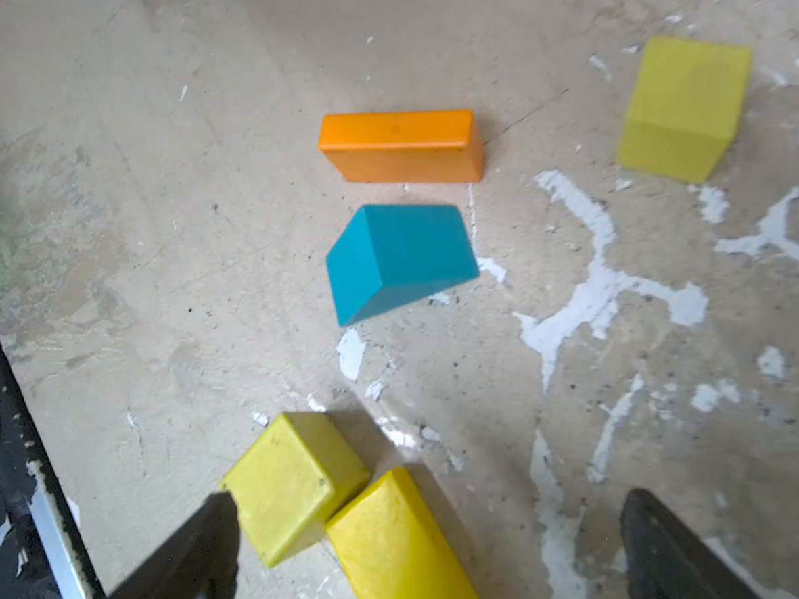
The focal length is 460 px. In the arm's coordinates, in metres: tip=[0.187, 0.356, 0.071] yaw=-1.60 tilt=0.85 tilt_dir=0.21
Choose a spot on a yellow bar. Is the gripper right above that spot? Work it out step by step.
Yellow bar: pixel (412, 573)
Going straight down, the gripper lands at: (470, 488)
Error right in the picture ~ -0.016 m
Error up in the picture ~ -0.019 m
Picture right, in the arm's axes = (cos(yaw), sin(yaw)) = (cos(-1.60), sin(-1.60)) = (-0.029, -1.000)
Picture up, in the arm's axes = (-sin(yaw), cos(yaw)) = (1.000, -0.029)
Move = error right * picture right + error up * picture up = -0.016 * (-0.029, -1.000) + (-0.019) * (1.000, -0.029) = (-0.019, 0.017) m
Target = tip + move = (0.187, 0.356) + (-0.019, 0.017) = (0.168, 0.373) m
Distance to move = sqrt((-0.019)**2 + 0.017**2) = 0.025 m
Lined up (within 0.02 m)? 0.025 >= 0.02, so no
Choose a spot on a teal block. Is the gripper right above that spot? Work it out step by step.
Teal block: pixel (402, 260)
Going straight down, the gripper lands at: (470, 488)
Error right in the picture ~ -0.017 m
Error up in the picture ~ 0.069 m
Picture right, in the arm's axes = (cos(yaw), sin(yaw)) = (cos(-1.60), sin(-1.60)) = (-0.029, -1.000)
Picture up, in the arm's axes = (-sin(yaw), cos(yaw)) = (1.000, -0.029)
Move = error right * picture right + error up * picture up = -0.017 * (-0.029, -1.000) + 0.069 * (1.000, -0.029) = (0.069, 0.015) m
Target = tip + move = (0.187, 0.356) + (0.069, 0.015) = (0.256, 0.371) m
Distance to move = sqrt(0.069**2 + 0.015**2) = 0.071 m
Lined up (within 0.02 m)? 0.071 >= 0.02, so no
